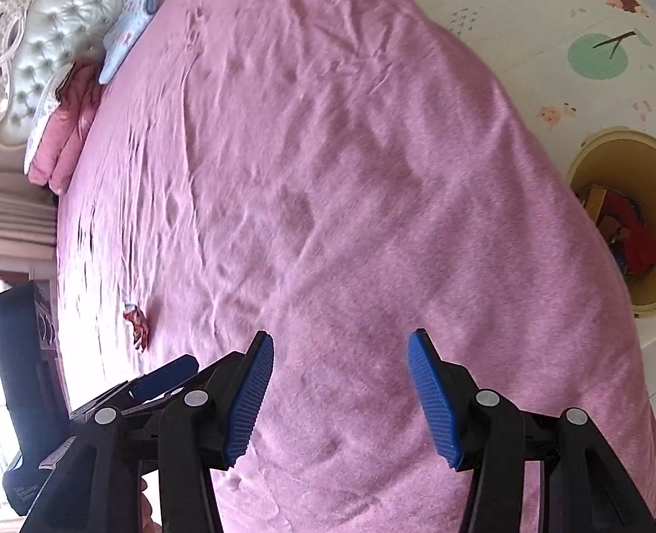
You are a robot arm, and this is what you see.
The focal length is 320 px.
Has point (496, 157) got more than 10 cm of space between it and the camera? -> yes
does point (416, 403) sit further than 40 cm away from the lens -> no
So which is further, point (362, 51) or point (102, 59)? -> point (102, 59)
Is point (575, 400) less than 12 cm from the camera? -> no
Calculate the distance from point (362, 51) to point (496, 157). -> 19.3 cm
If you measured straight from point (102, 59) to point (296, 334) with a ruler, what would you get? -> 194.1 cm
